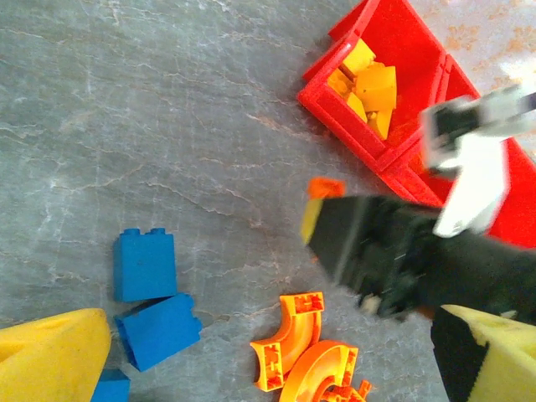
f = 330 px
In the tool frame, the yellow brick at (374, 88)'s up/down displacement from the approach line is 0.03 meters up.
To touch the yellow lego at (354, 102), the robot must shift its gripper 0.09 meters right, 0.02 meters up and 0.29 meters forward.
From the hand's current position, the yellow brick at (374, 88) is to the right.
